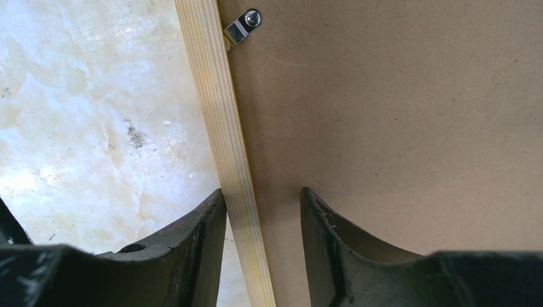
nearer the camera, the surface at (x=9, y=156) or the surface at (x=308, y=233): surface at (x=308, y=233)
lens-to-surface at (x=405, y=196) distance (mm): 161
3D dist the surface at (x=9, y=156) to the surface at (x=113, y=54) (mm): 75
range to the surface at (x=113, y=54) (mm): 121
closest to lens, the surface at (x=232, y=135) or the surface at (x=118, y=203): surface at (x=232, y=135)
Euclidean the surface at (x=308, y=233)–the surface at (x=405, y=75) (mm): 87
measured distance the surface at (x=405, y=196) to the surface at (x=118, y=203) (mm): 162
